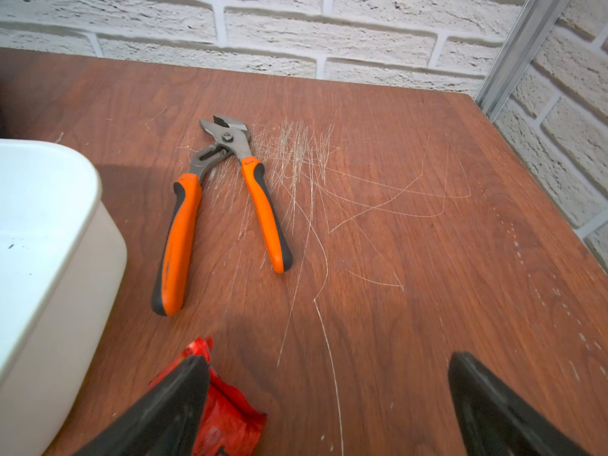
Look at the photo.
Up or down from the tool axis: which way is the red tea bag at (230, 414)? down
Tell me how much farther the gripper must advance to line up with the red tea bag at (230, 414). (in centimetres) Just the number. 0.6
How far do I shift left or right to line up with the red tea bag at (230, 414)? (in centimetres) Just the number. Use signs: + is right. -4.7
